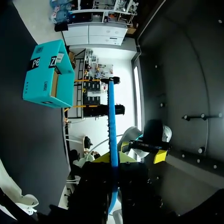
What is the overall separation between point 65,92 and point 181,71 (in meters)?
2.781

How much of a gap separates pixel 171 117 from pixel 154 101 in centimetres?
86.5

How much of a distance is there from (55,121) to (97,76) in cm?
287.4

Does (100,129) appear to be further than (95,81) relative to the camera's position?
Yes

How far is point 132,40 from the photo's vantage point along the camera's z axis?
3007mm

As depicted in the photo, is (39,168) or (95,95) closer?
(39,168)

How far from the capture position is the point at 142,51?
3.025 m

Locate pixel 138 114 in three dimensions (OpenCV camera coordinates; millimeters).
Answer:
(870, 83, 3179)

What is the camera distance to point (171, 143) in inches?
100.87

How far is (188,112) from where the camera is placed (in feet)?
6.361

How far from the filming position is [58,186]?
0.500m

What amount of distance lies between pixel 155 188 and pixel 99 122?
350.1 cm

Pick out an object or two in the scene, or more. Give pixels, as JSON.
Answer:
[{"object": "insole", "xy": [111, 130]}]

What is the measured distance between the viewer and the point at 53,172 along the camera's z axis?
509mm

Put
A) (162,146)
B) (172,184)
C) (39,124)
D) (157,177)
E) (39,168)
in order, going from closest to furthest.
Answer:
(162,146) → (39,168) → (39,124) → (172,184) → (157,177)

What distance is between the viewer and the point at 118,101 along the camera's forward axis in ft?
11.101

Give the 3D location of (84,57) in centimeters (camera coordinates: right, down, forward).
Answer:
(-91.7, -175.7, 278.4)

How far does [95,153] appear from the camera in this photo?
8.199 ft
